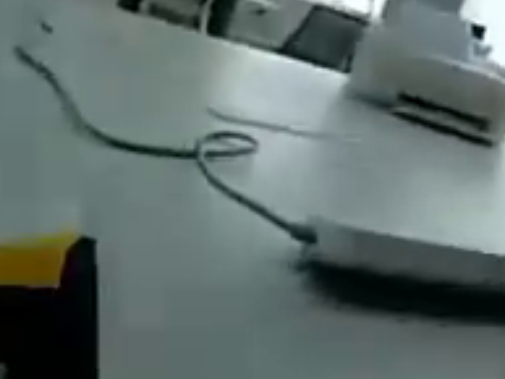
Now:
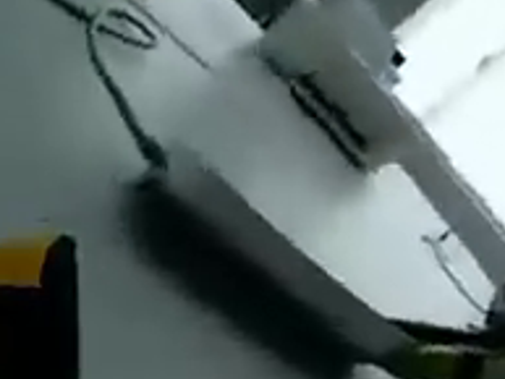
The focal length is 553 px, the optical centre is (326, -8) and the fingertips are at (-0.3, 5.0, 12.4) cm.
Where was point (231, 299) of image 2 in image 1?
[423, 304]
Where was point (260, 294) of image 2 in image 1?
[441, 292]
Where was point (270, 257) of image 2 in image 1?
[434, 264]
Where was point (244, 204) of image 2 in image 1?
[394, 238]
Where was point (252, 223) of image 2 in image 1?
[408, 247]
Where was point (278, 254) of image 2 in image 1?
[439, 259]
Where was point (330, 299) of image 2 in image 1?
[495, 270]
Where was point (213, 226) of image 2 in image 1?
[377, 265]
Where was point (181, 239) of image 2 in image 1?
[359, 284]
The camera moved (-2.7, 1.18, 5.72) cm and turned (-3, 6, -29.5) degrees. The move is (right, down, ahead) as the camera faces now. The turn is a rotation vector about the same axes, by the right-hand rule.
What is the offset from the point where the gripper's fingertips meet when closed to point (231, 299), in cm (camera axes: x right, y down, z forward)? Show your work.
Match in image 1: (423, 304)
Lens distortion: too large to triangulate
Estimated depth ≈ 27.5 cm
Right of the camera ≈ -5.4 cm
Down from the camera ≈ 17.4 cm
From the fingertips = (right, down, depth) - fingertips = (-5.4, 17.4, 27.5) - (-0.3, 5.0, 12.4) = (-5.1, 12.4, 15.1) cm
Is that point where the fingertips would close? no
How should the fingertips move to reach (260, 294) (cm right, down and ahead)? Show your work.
Match in image 1: (441, 292)
Lens distortion: too large to triangulate
Estimated depth ≈ 31.1 cm
Right of the camera ≈ -4.2 cm
Down from the camera ≈ 19.1 cm
From the fingertips = (right, down, depth) - fingertips = (-4.2, 19.1, 31.1) - (-0.3, 5.0, 12.4) = (-3.9, 14.1, 18.7) cm
Is that point where the fingertips would close? no
